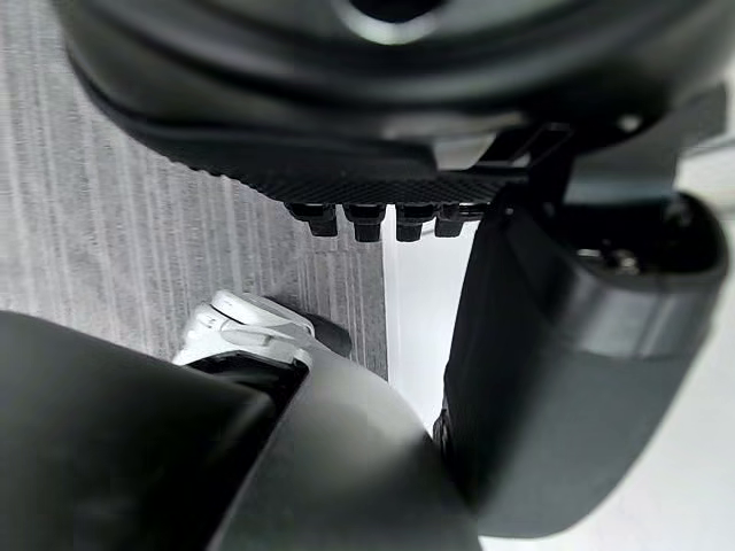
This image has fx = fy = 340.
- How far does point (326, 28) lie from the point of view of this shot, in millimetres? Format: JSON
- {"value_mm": 39}
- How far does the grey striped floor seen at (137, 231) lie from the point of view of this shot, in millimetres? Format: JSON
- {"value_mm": 586}
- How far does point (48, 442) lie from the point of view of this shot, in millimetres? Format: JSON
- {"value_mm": 49}
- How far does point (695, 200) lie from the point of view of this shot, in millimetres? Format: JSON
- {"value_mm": 46}
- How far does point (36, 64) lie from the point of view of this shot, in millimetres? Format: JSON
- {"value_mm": 535}
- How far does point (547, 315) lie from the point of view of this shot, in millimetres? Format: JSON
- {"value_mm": 44}
